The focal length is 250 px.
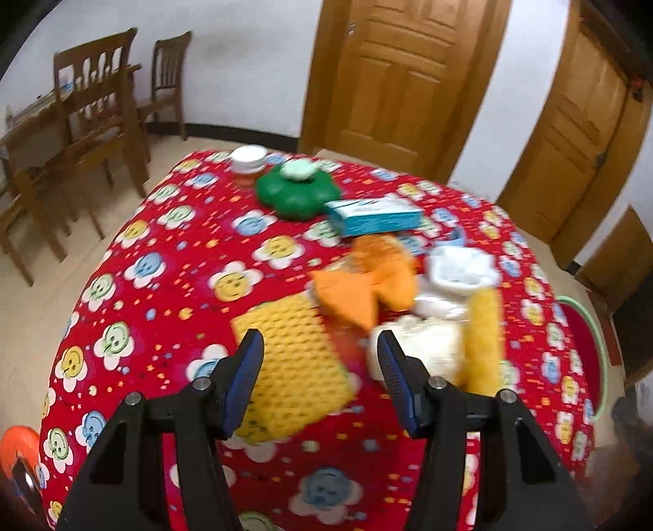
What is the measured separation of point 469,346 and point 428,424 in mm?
74

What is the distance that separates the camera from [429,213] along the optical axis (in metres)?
0.301

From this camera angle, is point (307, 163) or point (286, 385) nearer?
point (286, 385)

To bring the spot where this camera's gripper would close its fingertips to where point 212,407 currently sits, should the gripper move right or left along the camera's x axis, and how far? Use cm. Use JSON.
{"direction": "left", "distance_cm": 3.5}

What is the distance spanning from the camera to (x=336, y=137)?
1.579 meters

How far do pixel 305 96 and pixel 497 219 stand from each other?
1.378 metres

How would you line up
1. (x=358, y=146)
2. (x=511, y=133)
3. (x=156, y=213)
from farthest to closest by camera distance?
1. (x=358, y=146)
2. (x=511, y=133)
3. (x=156, y=213)

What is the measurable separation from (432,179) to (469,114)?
19.99 inches

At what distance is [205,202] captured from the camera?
0.815 feet

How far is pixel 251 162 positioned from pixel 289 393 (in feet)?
0.753

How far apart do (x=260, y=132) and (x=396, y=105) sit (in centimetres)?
92.1

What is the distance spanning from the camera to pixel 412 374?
82 millimetres

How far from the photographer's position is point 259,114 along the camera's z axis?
55.42 inches

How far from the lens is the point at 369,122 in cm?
143.6

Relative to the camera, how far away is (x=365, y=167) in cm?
35.2

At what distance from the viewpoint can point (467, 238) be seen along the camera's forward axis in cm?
28.4

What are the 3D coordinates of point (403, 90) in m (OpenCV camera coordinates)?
(0.496, -1.112, 1.206)

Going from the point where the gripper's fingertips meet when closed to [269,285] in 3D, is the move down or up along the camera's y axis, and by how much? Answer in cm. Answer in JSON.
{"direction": "up", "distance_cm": 2.3}

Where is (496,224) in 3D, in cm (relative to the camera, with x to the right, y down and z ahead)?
(28.2, -7.5, 33.3)

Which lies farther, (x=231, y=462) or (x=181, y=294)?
(x=181, y=294)

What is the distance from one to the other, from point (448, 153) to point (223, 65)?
1.555 m

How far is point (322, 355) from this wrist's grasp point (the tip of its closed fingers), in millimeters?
22

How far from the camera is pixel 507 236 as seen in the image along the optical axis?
31.7 centimetres

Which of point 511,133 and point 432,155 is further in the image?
point 432,155

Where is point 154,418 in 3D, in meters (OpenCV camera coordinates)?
(-0.055, 0.048, 0.057)

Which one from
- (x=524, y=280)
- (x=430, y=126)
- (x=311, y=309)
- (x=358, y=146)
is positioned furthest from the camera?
(x=358, y=146)

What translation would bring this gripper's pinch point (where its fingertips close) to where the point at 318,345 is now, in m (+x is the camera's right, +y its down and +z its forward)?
(-0.003, 0.011, 0.017)
